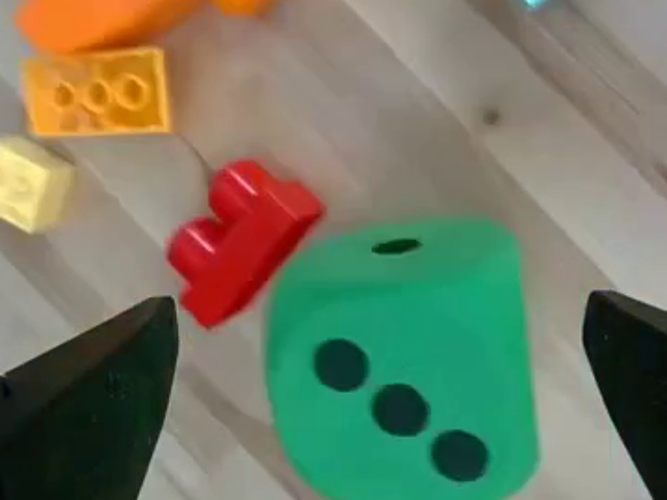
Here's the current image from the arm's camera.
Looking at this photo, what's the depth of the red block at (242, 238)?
23.0 cm
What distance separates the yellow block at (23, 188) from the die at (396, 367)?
18.7 cm
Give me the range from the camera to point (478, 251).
18.4 cm
